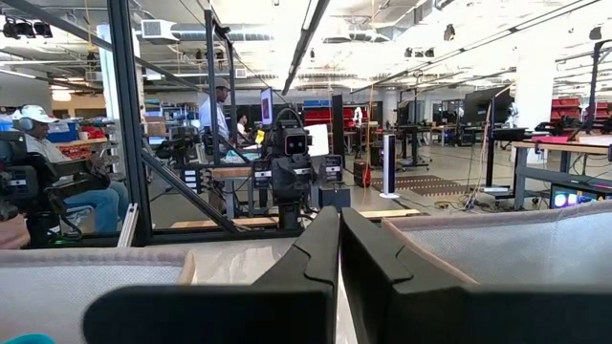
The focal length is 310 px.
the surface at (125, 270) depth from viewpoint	7 inches
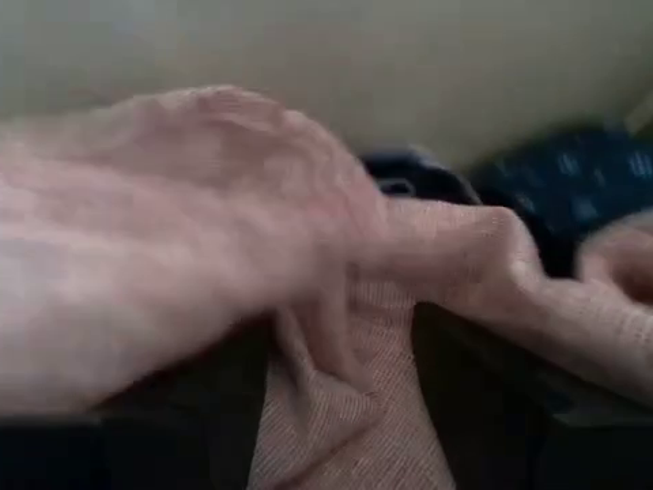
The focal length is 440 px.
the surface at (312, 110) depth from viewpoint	11 inches
